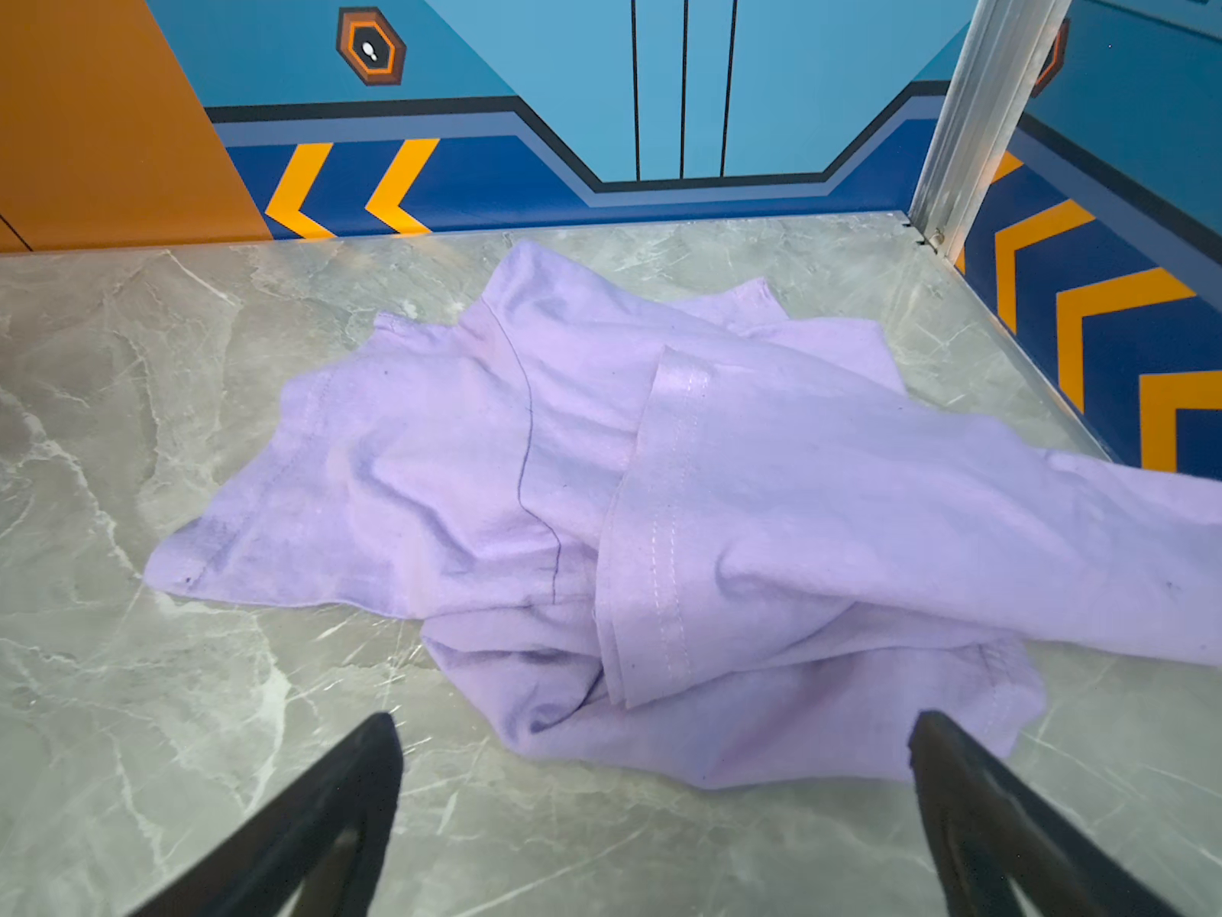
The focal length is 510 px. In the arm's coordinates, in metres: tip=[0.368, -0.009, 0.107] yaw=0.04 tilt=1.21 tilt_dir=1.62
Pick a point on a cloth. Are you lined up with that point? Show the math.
Cloth: at (654, 494)
Where the gripper would land if lowered straight down: (654, 829)
Error right in the image ≈ 0.000 m
Error up in the image ≈ 0.085 m
Image right, in the arm's axes = (cos(yaw), sin(yaw)) = (cos(0.04), sin(0.04)) = (0.999, 0.040)
Image up, in the arm's axes = (-sin(yaw), cos(yaw)) = (-0.040, 0.999)
Move = error right × image right + error up × image up = 0.000 × (0.999, 0.040) + 0.085 × (-0.040, 0.999) = (-0.003, 0.085) m
New position = tip + move = (0.368, -0.009) + (-0.003, 0.085) = (0.365, 0.076) m
Distance to move = √((-0.003)² + 0.085²) = 0.085 m
Lined up (within 0.02 m)? 0.085 ≥ 0.02, so no
